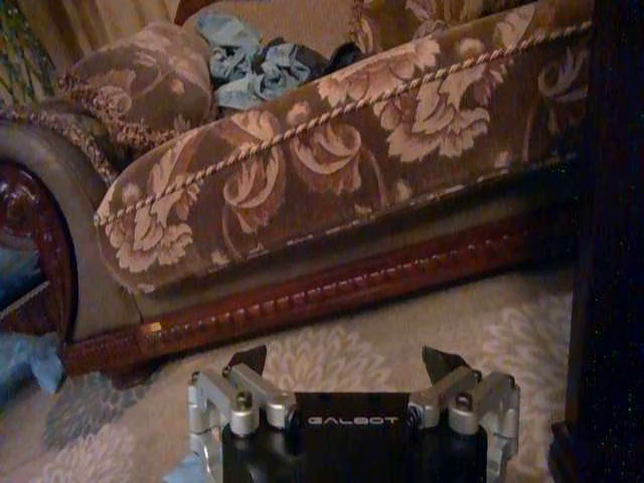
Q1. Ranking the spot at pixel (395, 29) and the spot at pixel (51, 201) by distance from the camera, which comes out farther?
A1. spot at pixel (395, 29)

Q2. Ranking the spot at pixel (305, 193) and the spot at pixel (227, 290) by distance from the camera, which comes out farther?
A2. spot at pixel (227, 290)

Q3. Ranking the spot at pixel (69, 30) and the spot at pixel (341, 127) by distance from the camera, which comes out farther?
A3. spot at pixel (69, 30)

